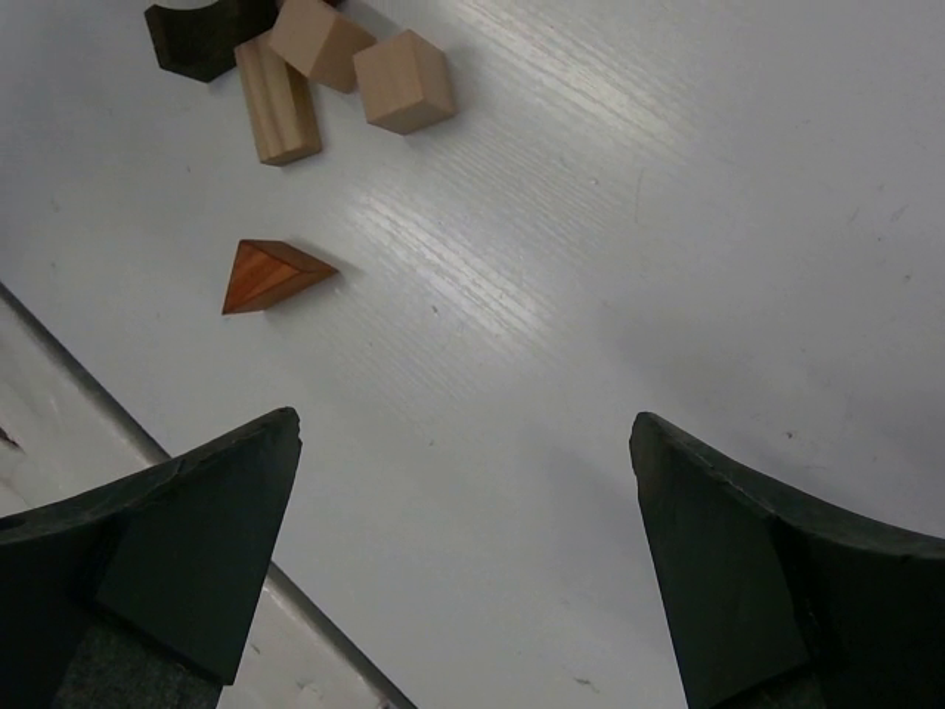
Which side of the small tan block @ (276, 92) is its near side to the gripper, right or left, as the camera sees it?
right
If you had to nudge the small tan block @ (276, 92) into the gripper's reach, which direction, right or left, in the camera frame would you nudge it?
right
